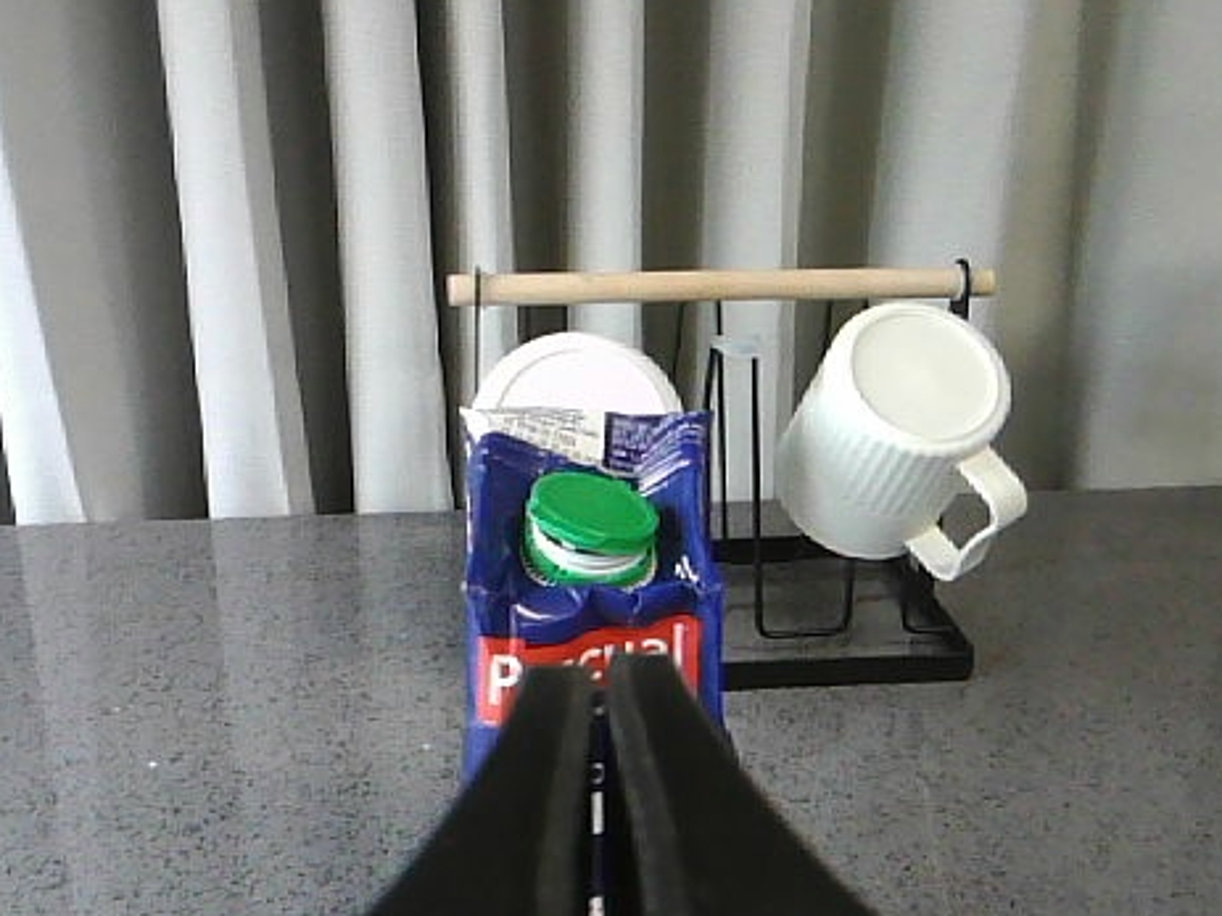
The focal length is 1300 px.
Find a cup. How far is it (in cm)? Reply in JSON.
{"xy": [893, 428], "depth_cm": 51.8}
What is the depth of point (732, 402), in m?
0.685
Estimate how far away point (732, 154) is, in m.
0.713
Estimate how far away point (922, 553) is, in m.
0.582
